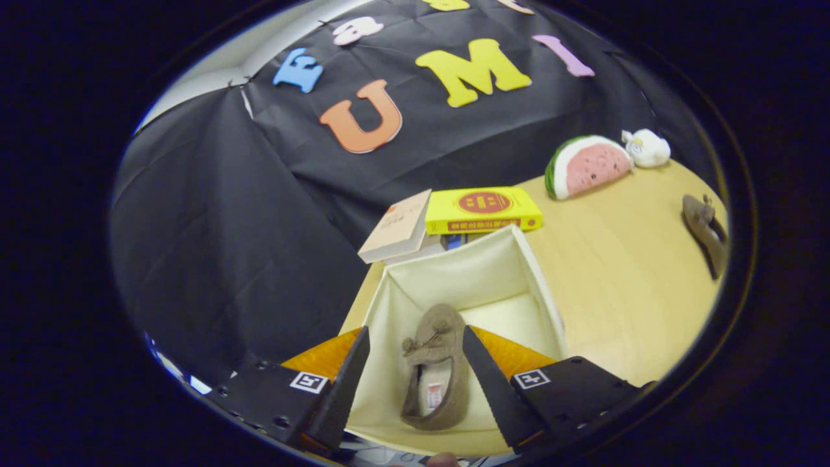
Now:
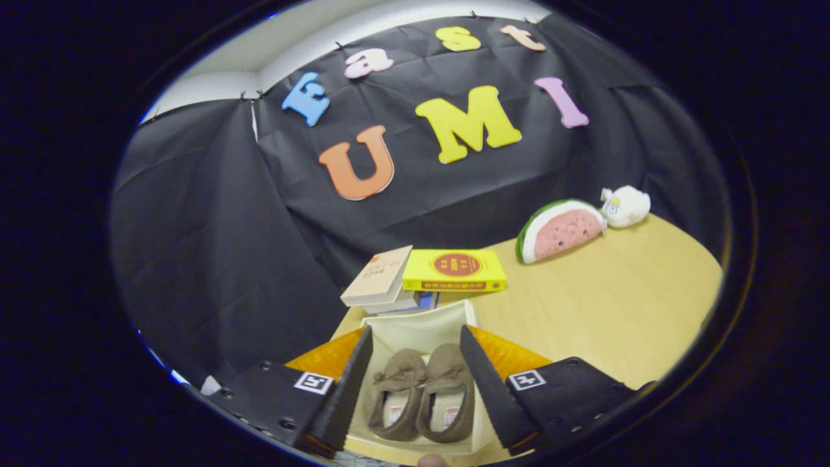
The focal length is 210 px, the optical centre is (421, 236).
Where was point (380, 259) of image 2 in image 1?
[397, 207]
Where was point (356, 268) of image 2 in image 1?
[373, 222]
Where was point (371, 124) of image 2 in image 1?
[371, 80]
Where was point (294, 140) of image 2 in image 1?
[291, 109]
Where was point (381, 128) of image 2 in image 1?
[382, 82]
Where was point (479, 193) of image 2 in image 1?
[496, 135]
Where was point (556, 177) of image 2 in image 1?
[572, 120]
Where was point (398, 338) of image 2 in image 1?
[430, 287]
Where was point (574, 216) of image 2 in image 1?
[602, 149]
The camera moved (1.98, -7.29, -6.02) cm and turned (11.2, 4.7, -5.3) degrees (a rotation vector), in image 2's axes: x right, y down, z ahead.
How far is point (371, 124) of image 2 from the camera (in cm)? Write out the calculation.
Same point in image 1: (371, 80)
Lens distortion: too large to triangulate
Depth by eye ~ 75.1 cm
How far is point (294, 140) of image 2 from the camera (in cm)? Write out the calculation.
Same point in image 1: (291, 109)
Lens distortion: too large to triangulate
Depth by eye ~ 79.7 cm
